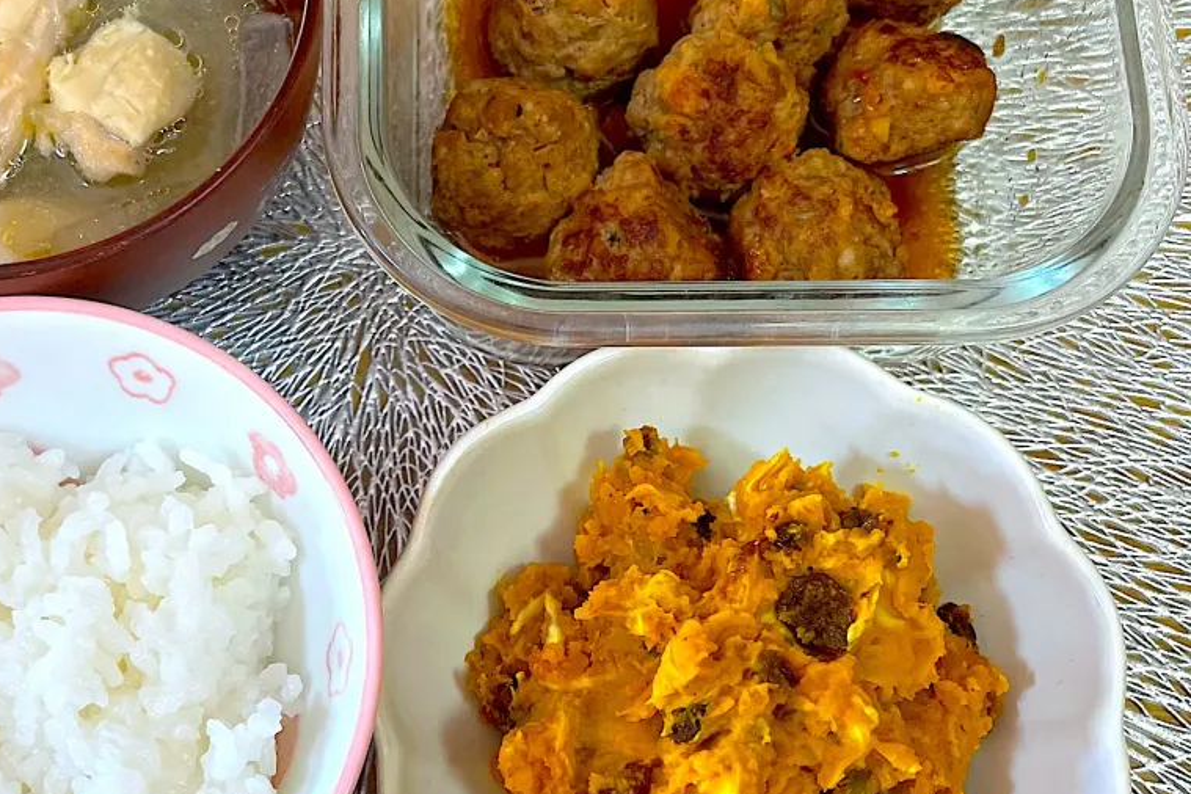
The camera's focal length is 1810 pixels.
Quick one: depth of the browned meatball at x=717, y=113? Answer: 33.0 cm
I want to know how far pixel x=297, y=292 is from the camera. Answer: 34.4 cm
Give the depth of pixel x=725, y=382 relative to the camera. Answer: 32.1 cm
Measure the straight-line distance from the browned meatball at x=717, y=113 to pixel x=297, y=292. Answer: 8.5 cm
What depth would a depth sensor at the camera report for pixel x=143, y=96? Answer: 31.7 cm
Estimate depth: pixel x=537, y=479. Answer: 31.9 cm
